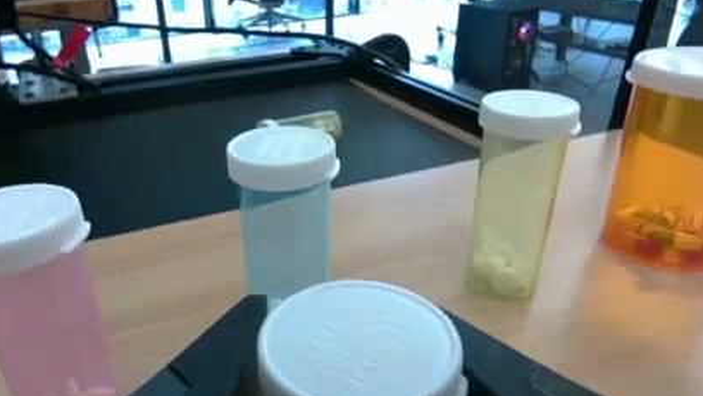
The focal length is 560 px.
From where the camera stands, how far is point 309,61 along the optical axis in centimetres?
59.3

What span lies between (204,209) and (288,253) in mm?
208

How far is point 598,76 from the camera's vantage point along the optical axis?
323.2cm

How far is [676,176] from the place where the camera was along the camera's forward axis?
194mm

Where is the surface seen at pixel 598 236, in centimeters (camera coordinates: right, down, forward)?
(9.4, 1.5, 22.6)

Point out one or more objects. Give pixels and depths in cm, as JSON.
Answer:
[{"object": "amber bottle", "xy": [696, 155], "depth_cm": 18.8}, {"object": "white-capped bottle", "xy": [359, 374], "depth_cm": 7.4}]

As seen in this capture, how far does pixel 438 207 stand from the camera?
0.25 meters

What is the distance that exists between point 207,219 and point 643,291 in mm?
164

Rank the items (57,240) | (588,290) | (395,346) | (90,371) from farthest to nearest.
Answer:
(588,290), (90,371), (57,240), (395,346)

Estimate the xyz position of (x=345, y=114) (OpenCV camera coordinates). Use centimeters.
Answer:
(-0.7, -7.2, 49.6)

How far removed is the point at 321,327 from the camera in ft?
0.26

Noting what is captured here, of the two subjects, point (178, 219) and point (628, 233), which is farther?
point (178, 219)

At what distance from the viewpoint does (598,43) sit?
3.11 metres

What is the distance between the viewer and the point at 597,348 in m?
0.17

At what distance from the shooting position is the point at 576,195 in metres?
0.26

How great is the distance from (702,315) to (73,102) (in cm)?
47.7

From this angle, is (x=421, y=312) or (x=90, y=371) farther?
(x=90, y=371)

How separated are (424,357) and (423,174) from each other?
0.681ft
